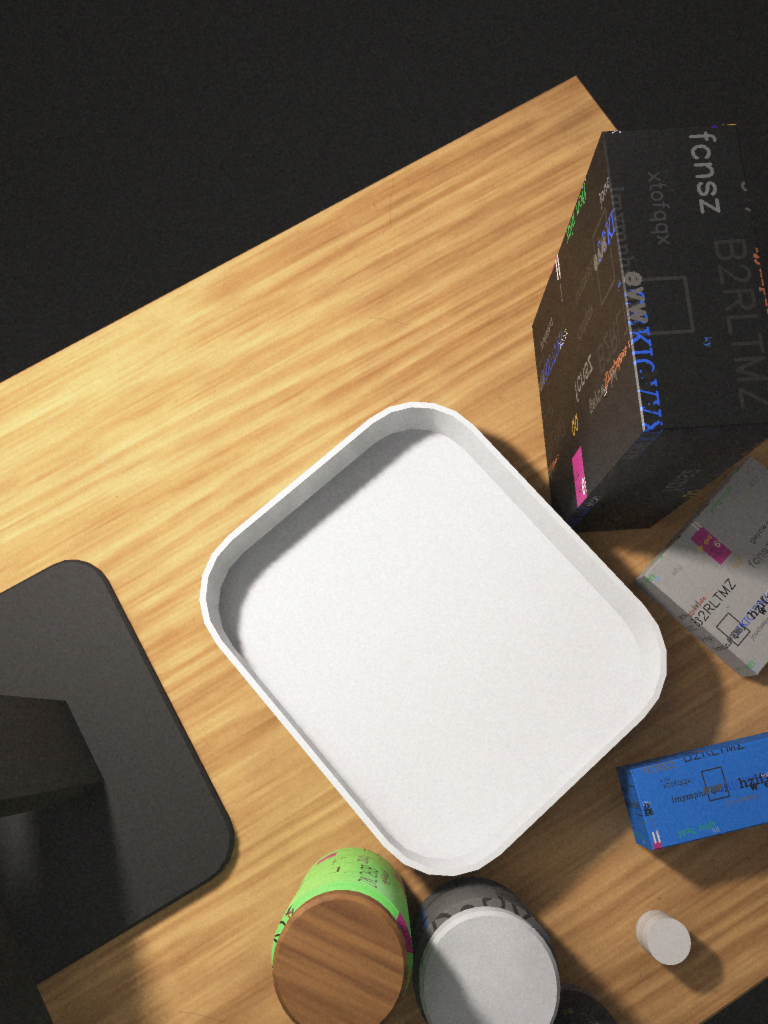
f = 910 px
Question: Find the distance between the cylinder seen at 663,937 and the jar seen at 482,957. A rough figure will do. Use a full sentence.
Answer: The direct distance between the cylinder seen at 663,937 and the jar seen at 482,957 works out to 13 cm.

Question: How far is the surface at 296,907 from where the picture was taken? A rough figure will do. Use a full sentence.
Answer: Measured from the camera, the surface at 296,907 is 42 cm away.

Question: In this image, is the surface at 30,181 over 300 cm away from the camera?
Answer: nope

Question: What's the camera's distance to the surface at 354,276? A rough figure will do. Use a full sentence.
Answer: The surface at 354,276 has a depth from the camera of 64 cm.

Question: Where along the depth axis is the jar seen at 482,957, counting from the camera? A rough figure will do. Use a full sentence.
Answer: The jar seen at 482,957 is at a depth of 45 cm.

Question: Judging by depth only, is the surface at 535,287 nearer to the viewer than the surface at 108,831?
Answer: nope

